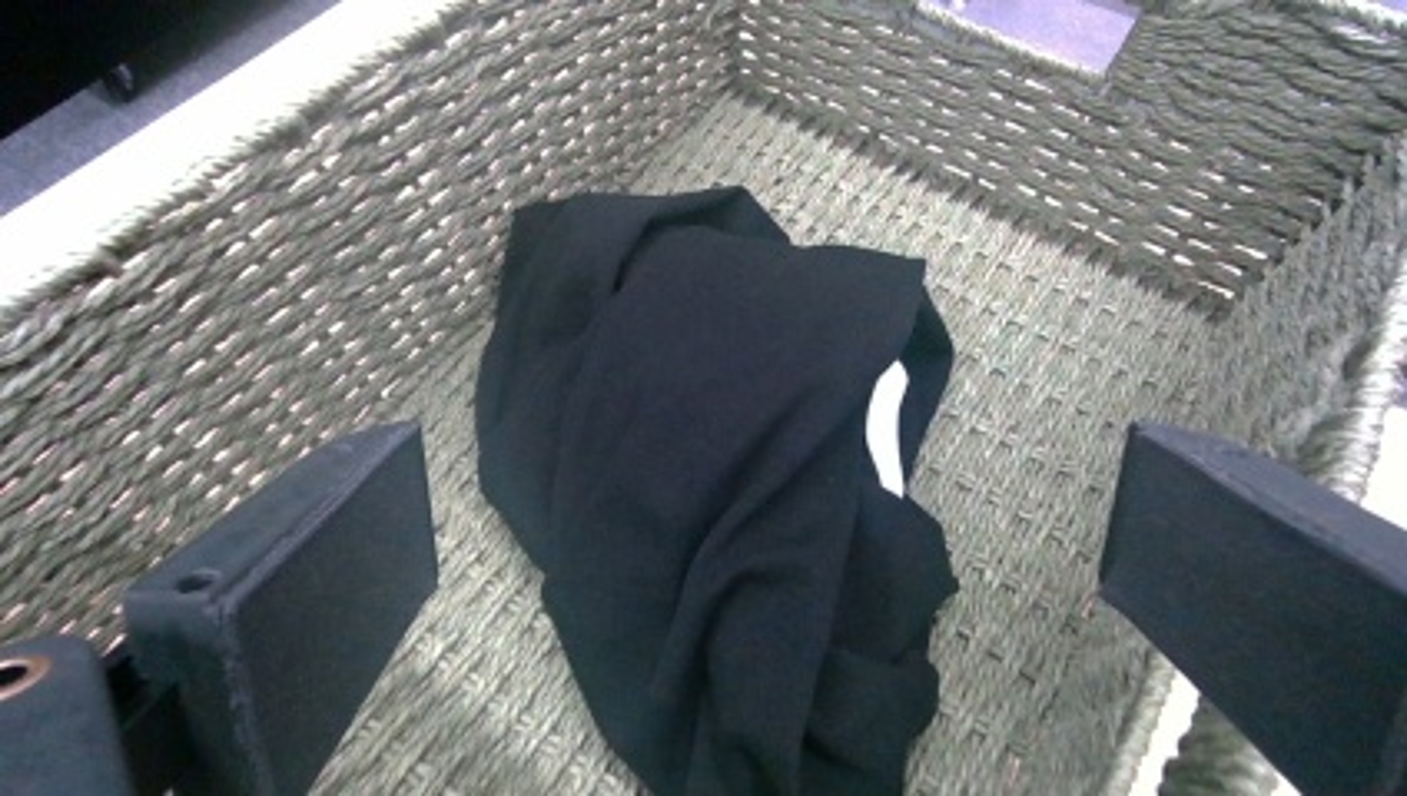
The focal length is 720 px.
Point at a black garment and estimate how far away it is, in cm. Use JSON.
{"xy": [695, 343], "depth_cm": 21.7}
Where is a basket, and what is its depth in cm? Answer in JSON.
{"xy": [1149, 210], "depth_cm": 28.6}
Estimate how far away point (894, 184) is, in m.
0.330
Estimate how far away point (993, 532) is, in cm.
24.8
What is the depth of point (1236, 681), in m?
0.073
